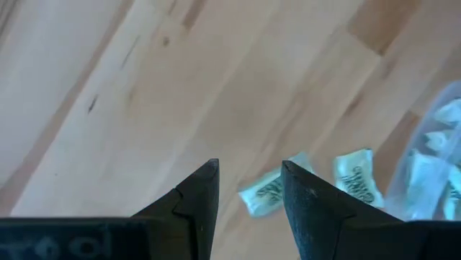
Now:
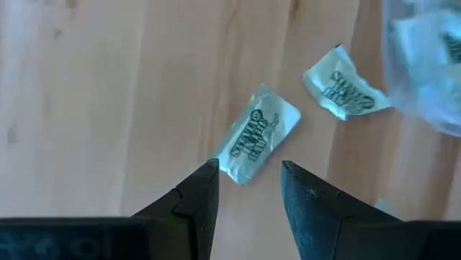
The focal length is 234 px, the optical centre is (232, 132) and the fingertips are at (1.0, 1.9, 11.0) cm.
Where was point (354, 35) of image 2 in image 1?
[383, 145]
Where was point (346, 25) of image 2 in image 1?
[381, 136]
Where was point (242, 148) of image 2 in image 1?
[267, 192]
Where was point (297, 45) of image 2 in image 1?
[340, 134]
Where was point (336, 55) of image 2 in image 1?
[363, 155]
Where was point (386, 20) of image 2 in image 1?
[410, 146]
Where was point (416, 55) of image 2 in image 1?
[418, 182]
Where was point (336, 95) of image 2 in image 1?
[350, 184]
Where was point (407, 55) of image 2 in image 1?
[411, 179]
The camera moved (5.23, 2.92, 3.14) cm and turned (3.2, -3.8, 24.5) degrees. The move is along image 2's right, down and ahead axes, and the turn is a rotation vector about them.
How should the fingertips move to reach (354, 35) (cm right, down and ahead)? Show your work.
In image 1: (383, 145)
Lens distortion: small
Without the rotation = (383, 145) rotated by (-3.2, 3.8, -24.5) degrees = (399, 89)
Shift in y = 89 − 35 = 54 px
Pixels from centre = 89 − 132 = -43 px
Depth = (focal length × move down − pixels from centre × move ahead) ÷ shift = (234 × 2.92 − (-43) × 3.14) ÷ 54 = (683.28 − (-135.02)) ÷ 54 = 818.3 ÷ 54 = 15.2 cm
Right of the camera = (x − centre x) × depth ÷ focal length = (354 − 232) × 15.2 ÷ 234 = 7.9 cm
Down from the camera = (y − centre y) × depth ÷ focal length = (35 − 132) × 15.2 ÷ 234 = -6.3 cm
From the fingertips = (right, down, depth) − fingertips = (7.9, -6.3, 15.2) − (1.0, 1.9, 11.0) = (6.9, -8.2, 4.2) cm
Between the fingers? no
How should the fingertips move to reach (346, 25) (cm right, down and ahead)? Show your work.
In image 1: (381, 136)
Lens distortion: small
Without the rotation = (381, 136) rotated by (-3.2, 3.8, -24.5) degrees = (393, 81)
Shift in y = 81 − 25 = 56 px
Pixels from centre = 81 − 132 = -51 px
Depth = (focal length × move down − pixels from centre × move ahead) ÷ shift = (234 × 2.92 − (-51) × 3.14) ÷ 56 = (683.28 − (-160.14)) ÷ 56 = 843.42 ÷ 56 = 15.1 cm
Right of the camera = (x − centre x) × depth ÷ focal length = (346 − 232) × 15.1 ÷ 234 = 7.4 cm
Down from the camera = (y − centre y) × depth ÷ focal length = (25 − 132) × 15.1 ÷ 234 = -6.9 cm
From the fingertips = (right, down, depth) − fingertips = (7.4, -6.9, 15.1) − (1.0, 1.9, 11.0) = (6.4, -8.8, 4.1) cm
Between the fingers? no
